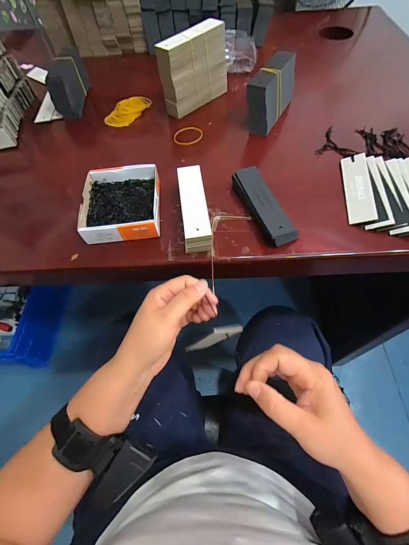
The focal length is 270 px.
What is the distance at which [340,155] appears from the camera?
42.3 centimetres

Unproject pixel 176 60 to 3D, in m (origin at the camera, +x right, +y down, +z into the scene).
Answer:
(-0.045, -0.331, 0.425)

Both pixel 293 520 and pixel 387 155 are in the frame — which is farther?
pixel 387 155

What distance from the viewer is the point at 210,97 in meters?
0.512

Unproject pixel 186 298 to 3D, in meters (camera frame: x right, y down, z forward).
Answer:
(-0.019, 0.027, 0.279)

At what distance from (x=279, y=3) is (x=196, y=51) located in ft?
2.845

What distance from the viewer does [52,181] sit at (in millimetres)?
606

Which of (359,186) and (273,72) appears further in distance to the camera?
(273,72)

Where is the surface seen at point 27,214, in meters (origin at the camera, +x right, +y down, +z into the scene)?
(-0.408, -0.133, 0.626)

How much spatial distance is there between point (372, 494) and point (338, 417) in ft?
0.215

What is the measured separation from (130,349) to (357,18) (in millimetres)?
1309

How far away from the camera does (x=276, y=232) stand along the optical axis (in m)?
0.327

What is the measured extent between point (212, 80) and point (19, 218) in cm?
51.4

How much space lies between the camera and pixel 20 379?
3.545 ft

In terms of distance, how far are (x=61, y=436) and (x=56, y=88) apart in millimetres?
541

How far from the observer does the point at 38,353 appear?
102.0 centimetres

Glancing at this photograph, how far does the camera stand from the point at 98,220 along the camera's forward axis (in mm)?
358

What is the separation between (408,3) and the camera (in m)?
1.504

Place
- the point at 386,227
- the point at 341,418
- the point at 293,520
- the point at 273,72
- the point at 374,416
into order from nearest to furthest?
the point at 341,418, the point at 293,520, the point at 386,227, the point at 273,72, the point at 374,416

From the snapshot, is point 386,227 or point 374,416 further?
point 374,416

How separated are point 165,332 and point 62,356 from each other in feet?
3.349

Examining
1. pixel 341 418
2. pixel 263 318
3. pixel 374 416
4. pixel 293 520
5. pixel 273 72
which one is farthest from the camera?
pixel 374 416

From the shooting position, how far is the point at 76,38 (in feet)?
2.027
